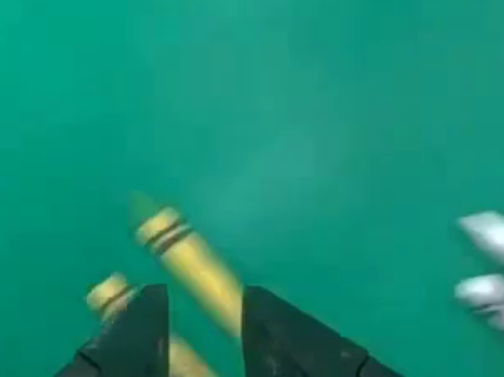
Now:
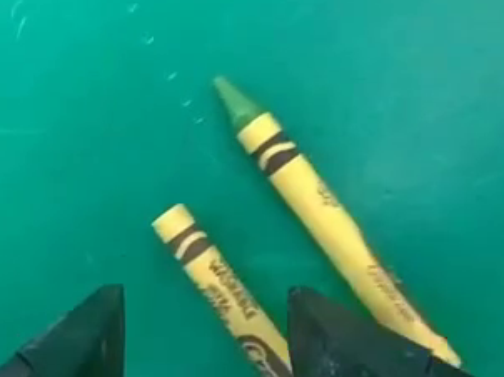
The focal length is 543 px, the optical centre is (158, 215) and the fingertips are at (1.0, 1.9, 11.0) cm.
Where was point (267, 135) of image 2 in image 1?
[162, 227]
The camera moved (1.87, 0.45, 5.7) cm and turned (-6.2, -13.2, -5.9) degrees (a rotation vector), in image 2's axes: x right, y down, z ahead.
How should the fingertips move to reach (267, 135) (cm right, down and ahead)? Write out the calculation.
Match in image 1: (162, 227)
Lens distortion: small
Corrected for the turn = (162, 227) rotated by (6.2, 13.2, 5.9) degrees = (292, 174)
Disparity in y = 174 - 135 = 39 px
Pixels from centre = 174 - 215 = -41 px
Depth = (focal length · move down - pixels from centre · move ahead) / disparity = (543 · 0.45 - (-41) · 5.7) / 39 = (244.35 - (-233.7)) / 39 = 478.05 / 39 = 12.3 cm
Right of the camera = (x - centre x) · depth / focal length = (267 - 158) · 12.3 / 543 = 2.5 cm
Down from the camera = (y - centre y) · depth / focal length = (135 - 215) · 12.3 / 543 = -1.8 cm
From the fingertips = (right, down, depth) - fingertips = (2.5, -1.8, 12.3) - (1.0, 1.9, 11.0) = (1.5, -3.7, 1.3) cm
If I closed now, would that point be between the fingertips? no
